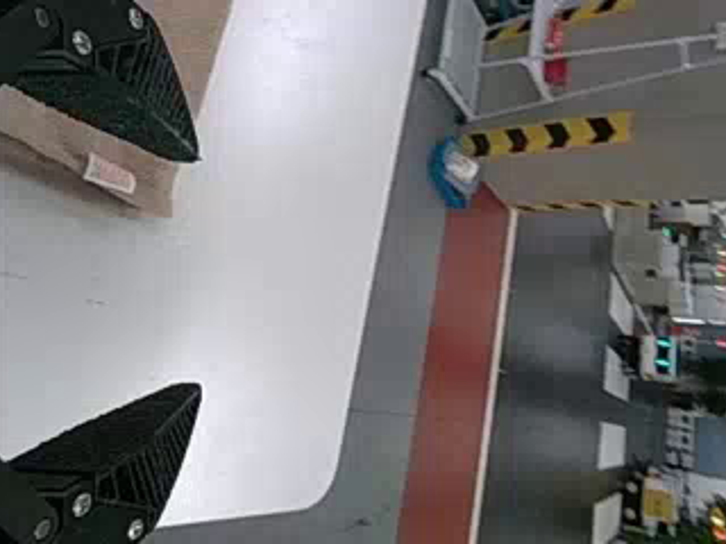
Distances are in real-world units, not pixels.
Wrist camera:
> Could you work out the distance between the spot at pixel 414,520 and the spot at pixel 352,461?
62.7 centimetres
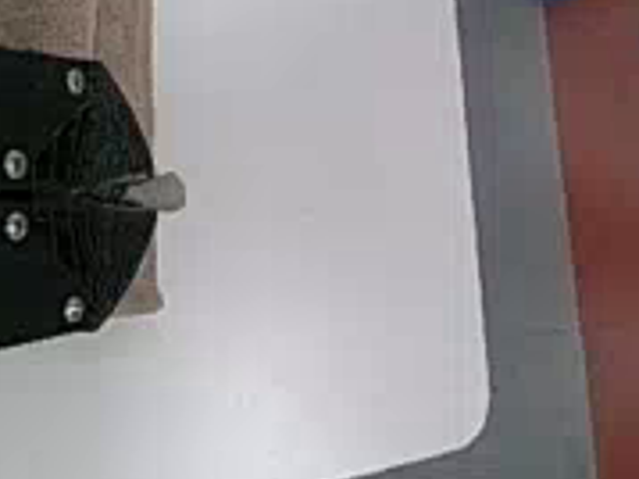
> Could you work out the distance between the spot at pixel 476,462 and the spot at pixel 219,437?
151.4 centimetres
